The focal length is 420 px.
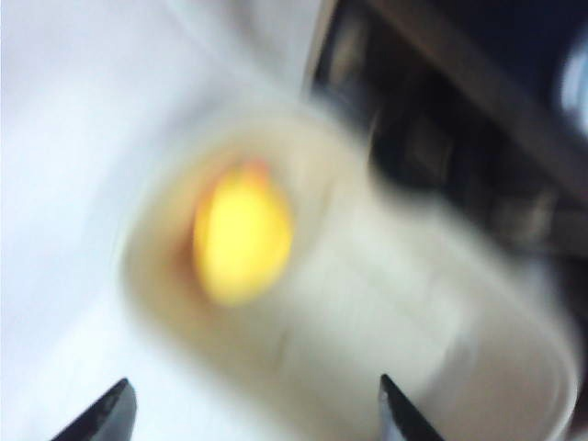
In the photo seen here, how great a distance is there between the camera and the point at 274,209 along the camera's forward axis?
0.168 metres

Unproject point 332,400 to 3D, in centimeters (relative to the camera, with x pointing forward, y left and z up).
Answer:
(21.2, -1.7, -9.1)

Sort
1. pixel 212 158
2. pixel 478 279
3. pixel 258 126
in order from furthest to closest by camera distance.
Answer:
pixel 258 126, pixel 478 279, pixel 212 158

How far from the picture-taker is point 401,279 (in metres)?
0.212

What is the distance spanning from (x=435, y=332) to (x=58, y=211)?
0.195 metres

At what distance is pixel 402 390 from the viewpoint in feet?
0.701

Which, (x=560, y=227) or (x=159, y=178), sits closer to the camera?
(x=560, y=227)

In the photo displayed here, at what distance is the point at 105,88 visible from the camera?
20.1 cm

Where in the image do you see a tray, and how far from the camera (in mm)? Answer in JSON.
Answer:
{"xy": [442, 367], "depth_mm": 214}

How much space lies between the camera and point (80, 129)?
201 mm

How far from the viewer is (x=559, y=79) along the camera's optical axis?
9.9 cm

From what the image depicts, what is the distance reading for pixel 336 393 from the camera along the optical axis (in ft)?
0.695

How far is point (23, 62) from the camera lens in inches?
7.81

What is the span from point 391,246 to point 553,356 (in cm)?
8.4

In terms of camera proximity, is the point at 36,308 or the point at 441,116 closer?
the point at 441,116

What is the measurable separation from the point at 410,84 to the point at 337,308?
0.397 ft

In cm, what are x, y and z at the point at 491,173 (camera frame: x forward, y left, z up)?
(13.7, -6.3, 1.5)
